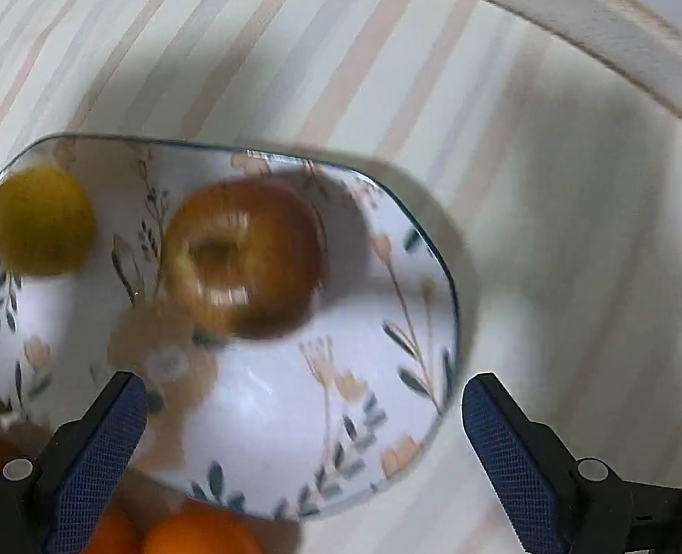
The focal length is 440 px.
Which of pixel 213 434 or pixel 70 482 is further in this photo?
pixel 213 434

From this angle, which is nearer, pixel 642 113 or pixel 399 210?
pixel 399 210

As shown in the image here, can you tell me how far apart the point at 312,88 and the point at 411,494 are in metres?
0.208

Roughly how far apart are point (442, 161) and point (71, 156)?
19.4 centimetres

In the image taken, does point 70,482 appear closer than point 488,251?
Yes

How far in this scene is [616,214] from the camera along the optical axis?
0.195 m

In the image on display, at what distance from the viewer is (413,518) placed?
0.639 feet

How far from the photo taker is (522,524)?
0.076m

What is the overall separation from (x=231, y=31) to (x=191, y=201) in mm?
129

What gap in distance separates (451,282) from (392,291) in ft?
0.091

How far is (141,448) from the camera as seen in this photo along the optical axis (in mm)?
187

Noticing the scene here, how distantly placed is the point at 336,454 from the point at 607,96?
9.12 inches

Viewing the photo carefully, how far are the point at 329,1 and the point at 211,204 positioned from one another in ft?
0.491

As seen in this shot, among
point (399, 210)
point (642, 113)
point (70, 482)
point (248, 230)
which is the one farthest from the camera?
point (642, 113)

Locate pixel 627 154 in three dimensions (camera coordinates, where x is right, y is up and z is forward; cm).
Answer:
(15.6, 6.3, 19.6)

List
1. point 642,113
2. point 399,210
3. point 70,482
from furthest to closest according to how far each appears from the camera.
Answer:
point 642,113
point 399,210
point 70,482

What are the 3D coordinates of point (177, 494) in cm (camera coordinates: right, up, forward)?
(-8.5, -11.8, 20.5)

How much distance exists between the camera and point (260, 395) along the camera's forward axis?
19.7cm

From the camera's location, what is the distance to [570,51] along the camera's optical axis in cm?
20.0

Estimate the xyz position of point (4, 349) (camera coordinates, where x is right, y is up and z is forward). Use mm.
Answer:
(-194, -45, 201)

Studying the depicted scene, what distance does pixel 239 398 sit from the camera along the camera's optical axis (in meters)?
0.197

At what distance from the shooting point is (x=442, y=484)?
0.195 m

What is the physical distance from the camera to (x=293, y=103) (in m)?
0.212
